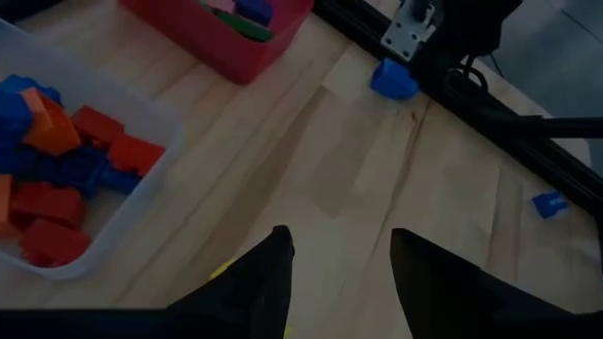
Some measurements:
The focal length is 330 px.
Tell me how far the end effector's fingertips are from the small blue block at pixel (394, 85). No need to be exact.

The small blue block at pixel (394, 85) is 37 centimeters away.

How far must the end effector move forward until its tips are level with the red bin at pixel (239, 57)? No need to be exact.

Around 25 centimeters to go.

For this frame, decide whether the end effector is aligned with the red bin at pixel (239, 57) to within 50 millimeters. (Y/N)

N

